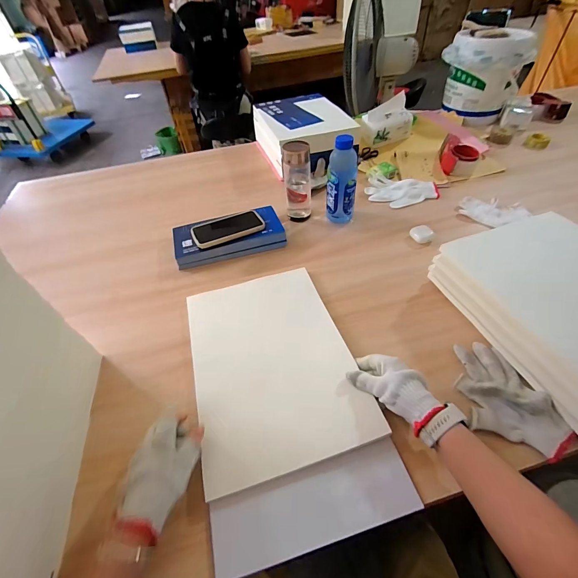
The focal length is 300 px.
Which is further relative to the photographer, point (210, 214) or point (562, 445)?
point (210, 214)

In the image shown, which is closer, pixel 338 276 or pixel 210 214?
pixel 338 276

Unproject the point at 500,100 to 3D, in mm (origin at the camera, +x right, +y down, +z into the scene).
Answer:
(764, -679, 1101)

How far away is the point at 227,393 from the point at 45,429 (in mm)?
233

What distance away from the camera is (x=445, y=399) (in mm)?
467

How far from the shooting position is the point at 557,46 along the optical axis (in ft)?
5.991

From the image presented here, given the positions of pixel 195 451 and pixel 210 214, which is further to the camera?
pixel 210 214

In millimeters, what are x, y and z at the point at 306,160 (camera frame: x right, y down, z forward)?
(40, -295, 703)

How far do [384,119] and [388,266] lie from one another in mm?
593

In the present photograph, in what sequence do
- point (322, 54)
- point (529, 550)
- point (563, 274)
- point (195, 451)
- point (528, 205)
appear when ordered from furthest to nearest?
point (322, 54) > point (528, 205) > point (563, 274) > point (195, 451) > point (529, 550)

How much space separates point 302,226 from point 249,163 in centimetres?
40.6

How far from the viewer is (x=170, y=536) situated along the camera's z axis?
0.376m

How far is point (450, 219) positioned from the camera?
0.764 metres

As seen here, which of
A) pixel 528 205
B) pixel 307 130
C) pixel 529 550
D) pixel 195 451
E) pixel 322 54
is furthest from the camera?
pixel 322 54

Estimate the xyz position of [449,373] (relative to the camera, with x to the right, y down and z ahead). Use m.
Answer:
(0.259, 0.137, 0.494)

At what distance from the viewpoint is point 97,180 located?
0.969 m

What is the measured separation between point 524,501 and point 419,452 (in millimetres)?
127

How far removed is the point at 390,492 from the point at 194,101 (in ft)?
7.114

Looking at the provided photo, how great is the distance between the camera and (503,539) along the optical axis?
0.315 metres

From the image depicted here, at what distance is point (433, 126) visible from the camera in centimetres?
105.7

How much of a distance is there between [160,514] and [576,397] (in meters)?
0.530

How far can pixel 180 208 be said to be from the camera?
883 millimetres

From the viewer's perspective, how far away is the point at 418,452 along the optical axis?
42.4 centimetres
